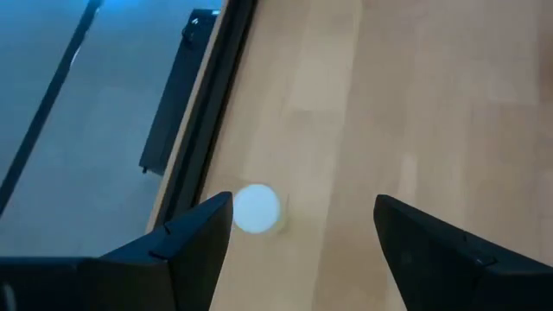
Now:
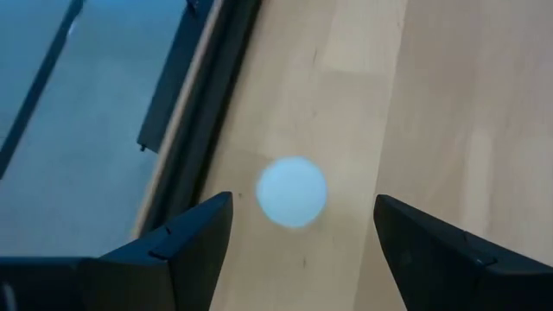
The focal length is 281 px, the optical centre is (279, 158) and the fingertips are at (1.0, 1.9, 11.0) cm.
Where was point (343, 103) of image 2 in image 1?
[304, 136]
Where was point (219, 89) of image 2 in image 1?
[209, 127]
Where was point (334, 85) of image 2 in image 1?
[298, 122]
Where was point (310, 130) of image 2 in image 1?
[279, 159]
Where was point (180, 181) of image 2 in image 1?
[178, 201]
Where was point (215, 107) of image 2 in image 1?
[205, 142]
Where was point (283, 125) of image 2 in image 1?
[259, 155]
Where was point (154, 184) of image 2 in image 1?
[160, 199]
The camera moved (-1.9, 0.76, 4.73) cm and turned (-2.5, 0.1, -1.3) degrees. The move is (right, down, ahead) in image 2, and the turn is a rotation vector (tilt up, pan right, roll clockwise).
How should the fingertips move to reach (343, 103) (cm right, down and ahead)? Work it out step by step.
Same point in image 1: (304, 136)
Lens distortion: small
With the camera's turn undone = (304, 136) rotated by (2.5, -0.1, 1.3) degrees = (304, 124)
Parallax in x = 304 − 343 = -39 px
Pixels from centre = 304 − 279 = 25 px
Depth = (focal length × move right − pixels from centre × move ahead) / parallax = (281 × (-1.9) − 25 × 4.73) / (-39) = (-533.9 − 118.25) / (-39) = -652.15 / (-39) = 16.7 cm
Right of the camera = (x − centre x) × depth / focal length = (343 − 279) × 16.7 / 281 = 3.8 cm
Down from the camera = (y − centre y) × depth / focal length = (103 − 158) × 16.7 / 281 = -3.3 cm
From the fingertips = (right, down, depth) − fingertips = (3.8, -3.3, 16.7) − (1.0, 1.9, 11.0) = (2.8, -5.2, 5.7) cm
Would closing now pinch that exact spot? no
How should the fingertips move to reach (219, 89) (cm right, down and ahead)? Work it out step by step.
Same point in image 1: (209, 127)
Lens distortion: small
With the camera's turn undone = (209, 127) rotated by (2.5, -0.1, 1.3) degrees = (209, 113)
Parallax in y = 113 − 89 = 24 px
Pixels from centre = 113 − 158 = -45 px
Depth = (focal length × move down − pixels from centre × move ahead) / parallax = (281 × 0.76 − (-45) × 4.73) / 24 = (213.56 − (-212.85)) / 24 = 426.41 / 24 = 17.8 cm
Right of the camera = (x − centre x) × depth / focal length = (219 − 279) × 17.8 / 281 = -3.8 cm
Down from the camera = (y − centre y) × depth / focal length = (89 − 158) × 17.8 / 281 = -4.4 cm
From the fingertips = (right, down, depth) − fingertips = (-3.8, -4.4, 17.8) − (1.0, 1.9, 11.0) = (-4.8, -6.3, 6.8) cm
Would closing now pinch that exact spot? no
